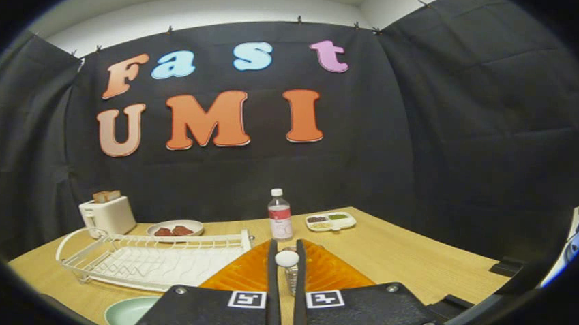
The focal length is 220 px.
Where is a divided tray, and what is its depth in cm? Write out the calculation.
Pixel: (330, 221)
Opposite edges: (305, 223), (356, 220)
Size in pixels = √((356 - 305)² + (223 - 220)²) = 51 px
Real size ≈ 16.3 cm
Depth = focal length · real size / size in pixels = 220 · 16.3 / 51 = 70.3 cm
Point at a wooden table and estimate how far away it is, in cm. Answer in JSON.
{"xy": [417, 252], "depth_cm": 40.0}
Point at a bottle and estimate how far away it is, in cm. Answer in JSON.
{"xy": [279, 215], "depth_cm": 59.3}
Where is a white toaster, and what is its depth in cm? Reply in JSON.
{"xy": [107, 214], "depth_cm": 56.4}
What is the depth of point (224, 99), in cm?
81.9
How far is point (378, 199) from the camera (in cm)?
92.6
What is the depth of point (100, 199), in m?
0.595
